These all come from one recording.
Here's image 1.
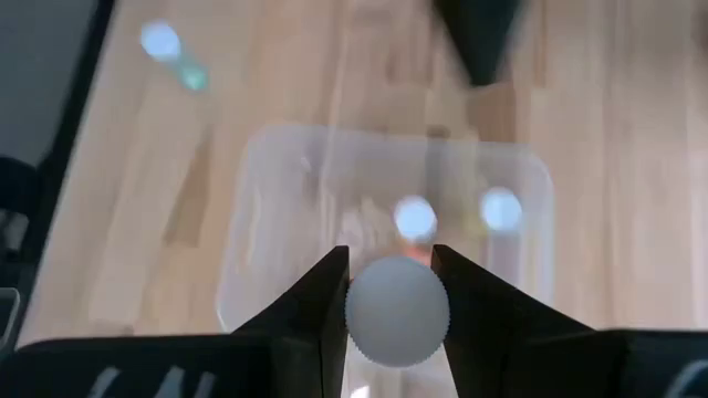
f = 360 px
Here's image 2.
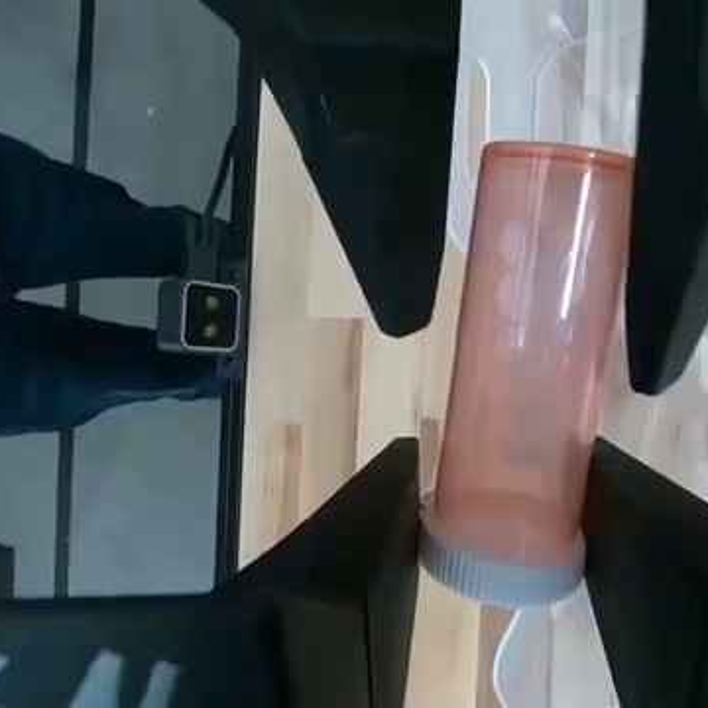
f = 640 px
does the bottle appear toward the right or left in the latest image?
Right
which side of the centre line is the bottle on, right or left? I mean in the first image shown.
Left
